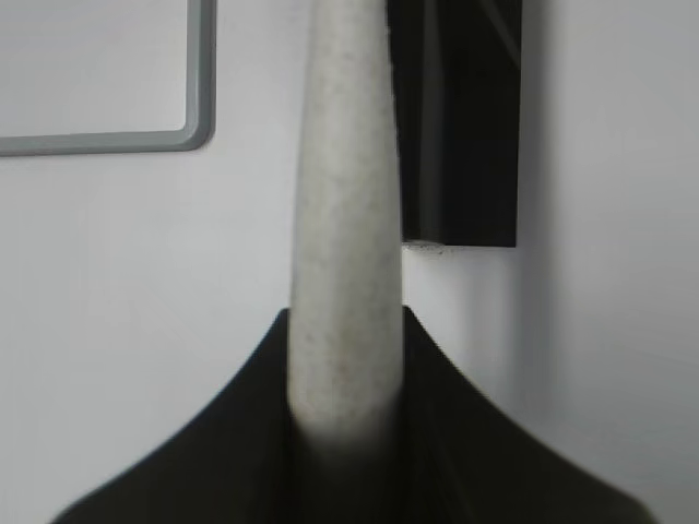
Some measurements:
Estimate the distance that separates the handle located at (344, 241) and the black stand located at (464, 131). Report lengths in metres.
0.159 m
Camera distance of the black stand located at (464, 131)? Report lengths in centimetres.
23.0 cm
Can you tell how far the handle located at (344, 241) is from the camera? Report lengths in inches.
3.4 in
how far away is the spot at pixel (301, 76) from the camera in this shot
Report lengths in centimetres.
25.2 cm
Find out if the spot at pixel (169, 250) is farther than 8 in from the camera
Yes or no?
yes
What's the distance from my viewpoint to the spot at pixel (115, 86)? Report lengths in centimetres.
26.8 cm
